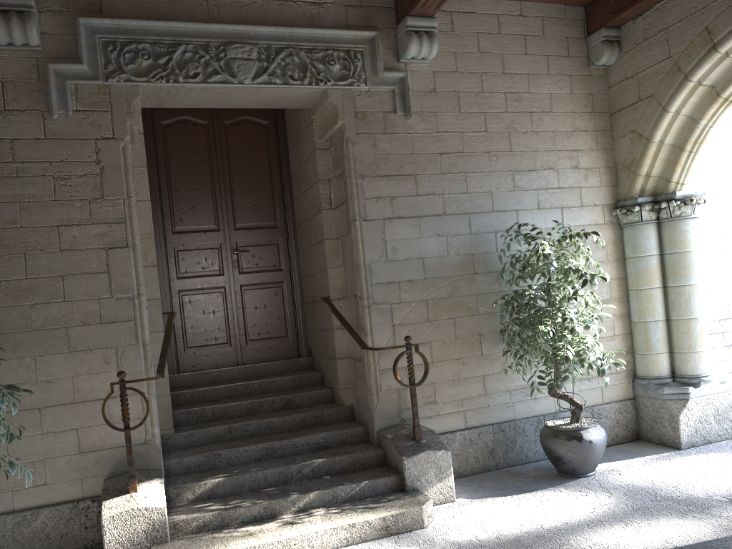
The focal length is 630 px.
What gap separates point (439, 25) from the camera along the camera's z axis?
13.7 ft

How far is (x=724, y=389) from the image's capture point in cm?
438

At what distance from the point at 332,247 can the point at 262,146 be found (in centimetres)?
124

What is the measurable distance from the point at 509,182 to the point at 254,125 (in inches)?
80.2

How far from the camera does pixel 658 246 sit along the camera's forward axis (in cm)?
445

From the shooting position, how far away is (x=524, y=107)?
437 centimetres

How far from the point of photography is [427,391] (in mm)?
4083

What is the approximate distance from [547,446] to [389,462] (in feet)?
3.25

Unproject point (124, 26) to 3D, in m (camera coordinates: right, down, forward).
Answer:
(-1.34, -1.54, 3.51)

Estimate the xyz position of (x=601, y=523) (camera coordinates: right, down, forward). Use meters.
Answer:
(1.17, 1.09, 3.13)

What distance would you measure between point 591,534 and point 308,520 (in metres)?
1.39

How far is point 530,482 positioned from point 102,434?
2.51 m

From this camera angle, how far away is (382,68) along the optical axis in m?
3.98

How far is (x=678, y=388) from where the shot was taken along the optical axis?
14.1 feet

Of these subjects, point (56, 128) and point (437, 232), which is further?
point (437, 232)

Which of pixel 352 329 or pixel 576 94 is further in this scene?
pixel 576 94

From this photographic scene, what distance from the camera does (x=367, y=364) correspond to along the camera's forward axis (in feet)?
13.1

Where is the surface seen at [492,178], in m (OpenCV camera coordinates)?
(0.85, -0.85, 4.28)

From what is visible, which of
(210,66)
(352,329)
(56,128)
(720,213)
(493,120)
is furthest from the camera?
(720,213)

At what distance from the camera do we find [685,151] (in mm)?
4224

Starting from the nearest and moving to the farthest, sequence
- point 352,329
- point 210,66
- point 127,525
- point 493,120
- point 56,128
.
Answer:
1. point 127,525
2. point 56,128
3. point 210,66
4. point 352,329
5. point 493,120

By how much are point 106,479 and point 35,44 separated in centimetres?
232

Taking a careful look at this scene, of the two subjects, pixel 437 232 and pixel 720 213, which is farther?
pixel 720 213
